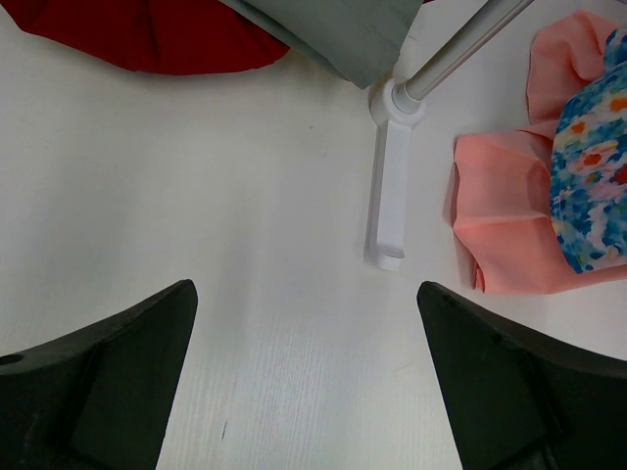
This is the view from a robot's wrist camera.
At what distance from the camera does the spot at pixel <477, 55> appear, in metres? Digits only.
0.481
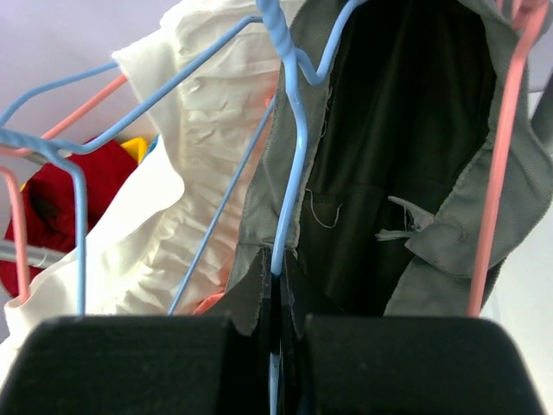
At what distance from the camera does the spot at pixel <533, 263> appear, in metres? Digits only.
0.443
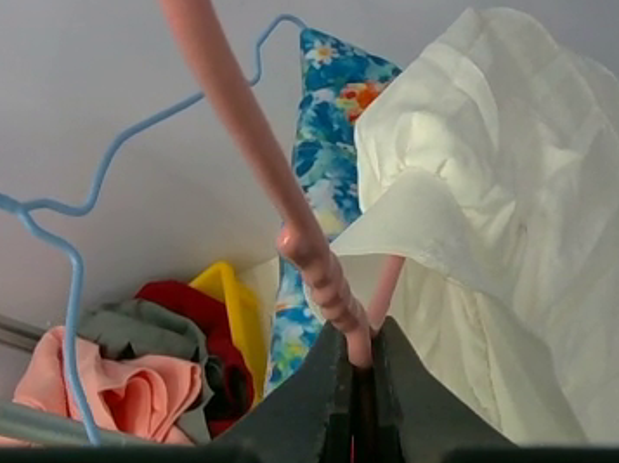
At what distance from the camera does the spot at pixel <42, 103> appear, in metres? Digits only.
0.643
